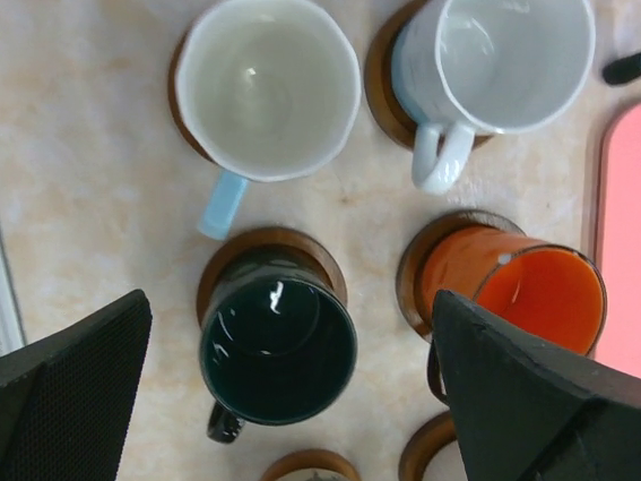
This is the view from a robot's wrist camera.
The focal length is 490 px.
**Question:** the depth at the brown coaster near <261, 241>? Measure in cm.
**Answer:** About 34.5 cm

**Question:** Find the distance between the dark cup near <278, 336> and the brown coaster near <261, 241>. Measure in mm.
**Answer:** About 69 mm

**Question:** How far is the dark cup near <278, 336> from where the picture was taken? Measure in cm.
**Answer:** About 34.9 cm

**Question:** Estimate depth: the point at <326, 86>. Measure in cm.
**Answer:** About 23.6 cm

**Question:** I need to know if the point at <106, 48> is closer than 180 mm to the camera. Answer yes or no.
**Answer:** No

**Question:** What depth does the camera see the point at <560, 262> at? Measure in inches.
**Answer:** About 12.2 in

